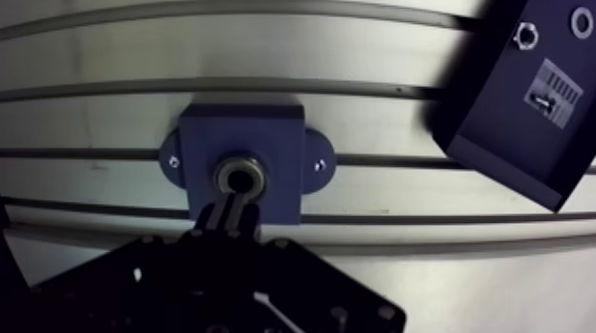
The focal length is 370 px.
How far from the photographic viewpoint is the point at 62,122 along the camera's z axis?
0.234m

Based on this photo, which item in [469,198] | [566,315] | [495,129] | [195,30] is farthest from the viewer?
[566,315]

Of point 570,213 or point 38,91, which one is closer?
point 38,91

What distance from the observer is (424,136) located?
0.796ft

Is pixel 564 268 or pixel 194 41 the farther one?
pixel 564 268

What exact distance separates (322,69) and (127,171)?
0.516 feet

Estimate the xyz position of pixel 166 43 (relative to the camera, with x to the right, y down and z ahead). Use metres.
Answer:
(-0.082, -0.077, 0.213)

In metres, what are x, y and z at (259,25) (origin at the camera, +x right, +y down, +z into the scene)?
(-0.023, -0.084, 0.209)

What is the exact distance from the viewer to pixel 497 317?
1.050 ft

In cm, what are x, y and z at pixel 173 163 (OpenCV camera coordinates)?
(-8.4, -0.2, 24.0)

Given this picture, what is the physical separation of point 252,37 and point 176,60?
51 mm

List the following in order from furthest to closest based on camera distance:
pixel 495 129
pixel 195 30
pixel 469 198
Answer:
pixel 469 198
pixel 495 129
pixel 195 30

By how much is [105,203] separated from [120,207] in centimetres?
1.3

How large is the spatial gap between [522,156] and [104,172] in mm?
315

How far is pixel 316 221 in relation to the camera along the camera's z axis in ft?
0.908

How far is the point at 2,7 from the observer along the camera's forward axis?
0.190 m

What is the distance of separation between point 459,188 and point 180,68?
0.708 feet

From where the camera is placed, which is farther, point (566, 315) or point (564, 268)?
point (566, 315)

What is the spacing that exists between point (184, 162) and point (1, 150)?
0.195 m

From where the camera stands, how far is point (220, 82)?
231 mm

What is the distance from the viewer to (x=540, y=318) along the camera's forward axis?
32.8cm

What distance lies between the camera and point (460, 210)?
10.67 inches

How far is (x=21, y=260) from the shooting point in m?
0.281
